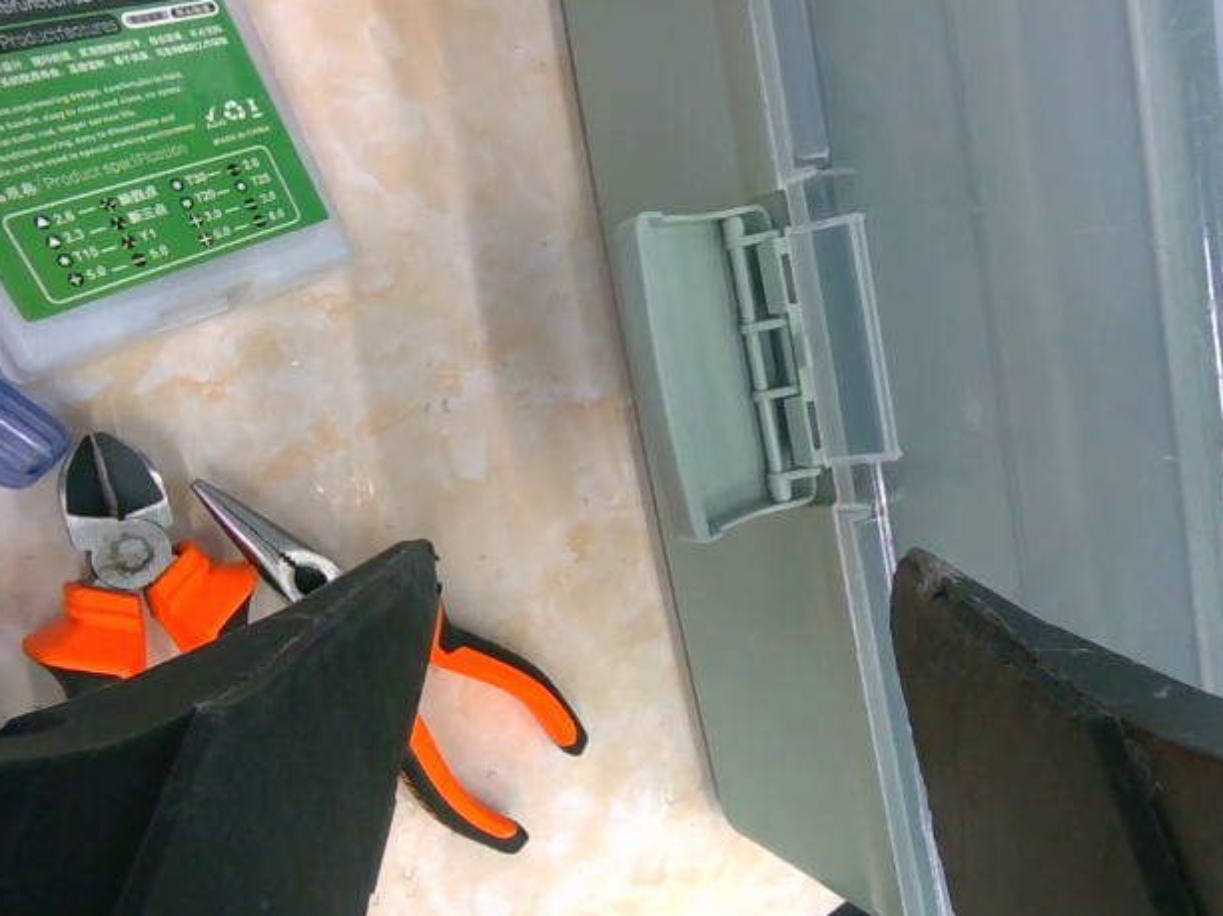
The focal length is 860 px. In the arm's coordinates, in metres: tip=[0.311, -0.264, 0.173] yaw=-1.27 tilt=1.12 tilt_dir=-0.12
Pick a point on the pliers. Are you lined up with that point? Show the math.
Pliers: pixel (86, 647)
Going straight down, the gripper lands at: (331, 558)
Offset right in the picture ≈ -0.067 m
Offset up in the picture ≈ -0.021 m
Picture right, in the arm's axes = (cos(yaw), sin(yaw)) = (cos(-1.27), sin(-1.27)) = (0.296, -0.955)
Picture up, in the arm's axes = (-sin(yaw), cos(yaw)) = (0.955, 0.296)
Move = offset right * picture right + offset up * picture up = -0.067 * (0.296, -0.955) + (-0.021) * (0.955, 0.296) = (-0.040, 0.058) m
Target = tip + move = (0.311, -0.264) + (-0.040, 0.058) = (0.271, -0.206) m
Length of the move = sqrt((-0.040)^2 + 0.058^2) = 0.070 m
Lined up (within 0.02 m)? 0.070 >= 0.02, so no
